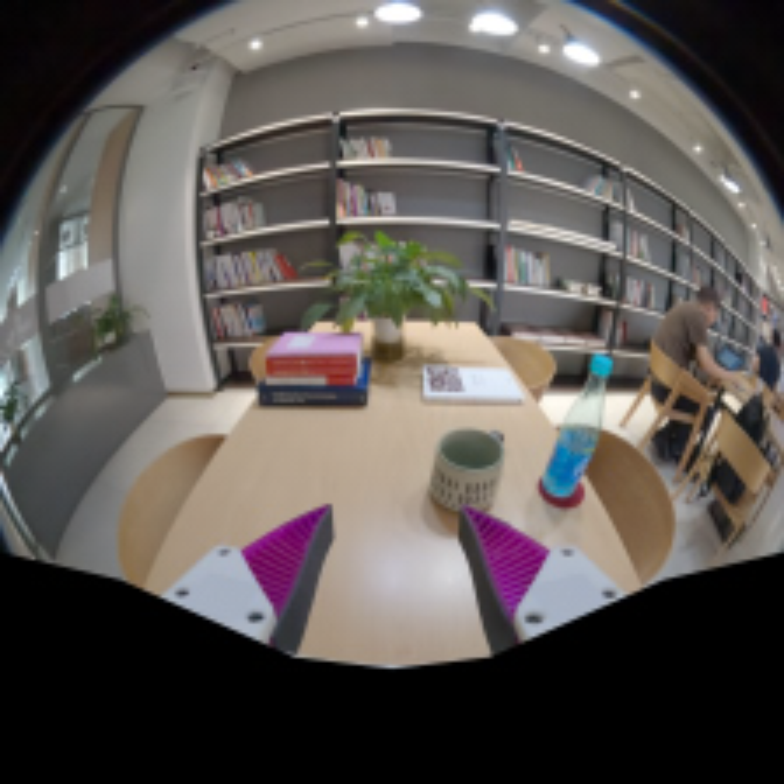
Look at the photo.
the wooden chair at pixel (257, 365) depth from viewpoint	92.4 cm
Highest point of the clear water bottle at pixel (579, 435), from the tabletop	22.0 cm
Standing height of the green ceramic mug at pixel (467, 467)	9.2 cm
